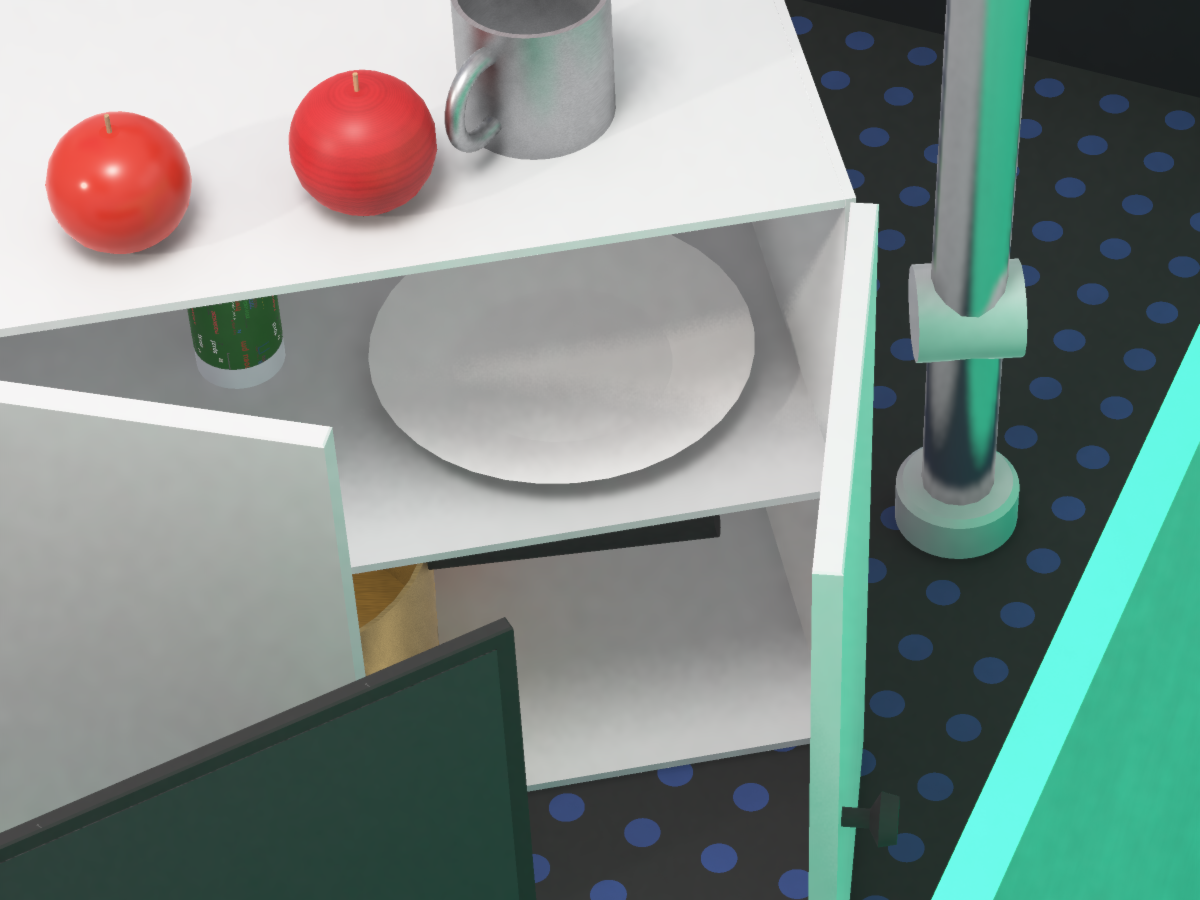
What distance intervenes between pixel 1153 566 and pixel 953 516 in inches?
28.88

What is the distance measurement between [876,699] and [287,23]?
54.1 cm

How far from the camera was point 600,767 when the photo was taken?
6.462ft

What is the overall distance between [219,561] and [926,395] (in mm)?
542

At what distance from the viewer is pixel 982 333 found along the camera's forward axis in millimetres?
1956

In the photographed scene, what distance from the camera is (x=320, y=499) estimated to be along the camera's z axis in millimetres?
1604

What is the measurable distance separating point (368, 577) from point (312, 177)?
1.547 feet

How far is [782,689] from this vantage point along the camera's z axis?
2.01m

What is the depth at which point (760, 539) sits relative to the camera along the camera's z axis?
6.860 ft

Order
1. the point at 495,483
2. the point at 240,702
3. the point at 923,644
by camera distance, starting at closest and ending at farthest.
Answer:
the point at 240,702 < the point at 495,483 < the point at 923,644

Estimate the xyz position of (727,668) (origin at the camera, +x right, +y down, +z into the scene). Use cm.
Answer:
(7.6, 13.0, 201.9)

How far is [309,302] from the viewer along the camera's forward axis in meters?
1.95

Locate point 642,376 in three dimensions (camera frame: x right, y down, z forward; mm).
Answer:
(24, -41, 1892)

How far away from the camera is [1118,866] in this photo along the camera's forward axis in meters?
1.47

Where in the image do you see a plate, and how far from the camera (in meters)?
[564,359], 1.904 meters

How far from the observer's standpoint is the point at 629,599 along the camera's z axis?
2.06 m

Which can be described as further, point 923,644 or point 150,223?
point 923,644

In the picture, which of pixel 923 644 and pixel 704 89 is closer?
pixel 704 89
